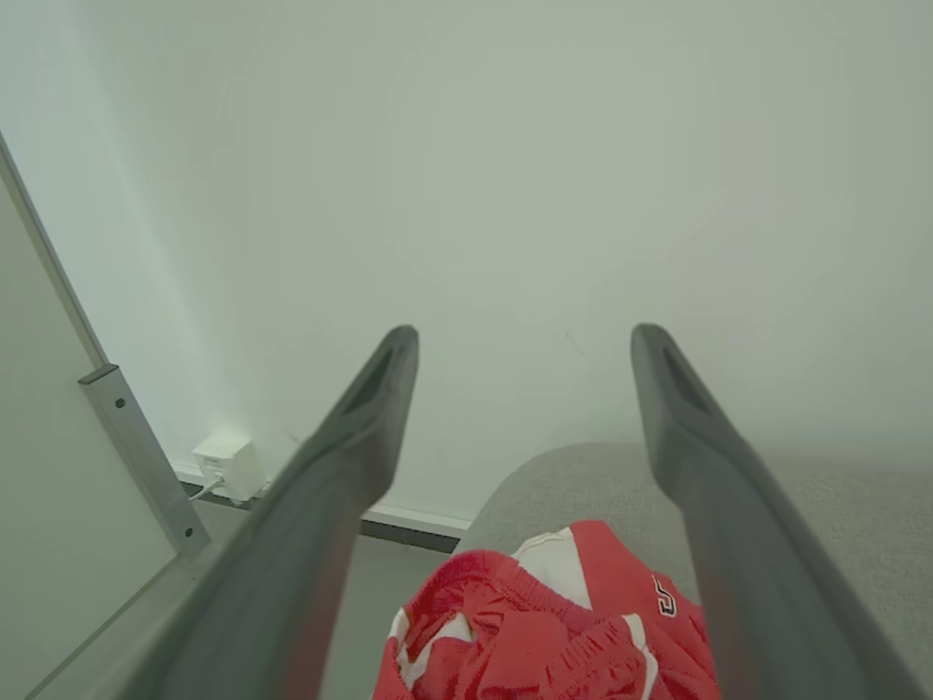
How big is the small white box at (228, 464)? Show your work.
Actual span: about 11.8 cm
Endpoints: (218, 435), (242, 501)
Apparent span = sqrt((242 - 218)^2 + (501 - 435)^2) = 70 px
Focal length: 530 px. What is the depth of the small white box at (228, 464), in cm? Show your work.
Distance from the camera = focal length * actual span / apparent span = 530 * 11.8 / 70 = 89.3 cm
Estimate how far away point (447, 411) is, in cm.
68.3
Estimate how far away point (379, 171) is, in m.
0.593
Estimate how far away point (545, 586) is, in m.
0.289
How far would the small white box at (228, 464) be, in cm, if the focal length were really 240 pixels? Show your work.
Distance from the camera = focal length * actual span / apparent span = 240 * 11.8 / 70 = 40.5 cm
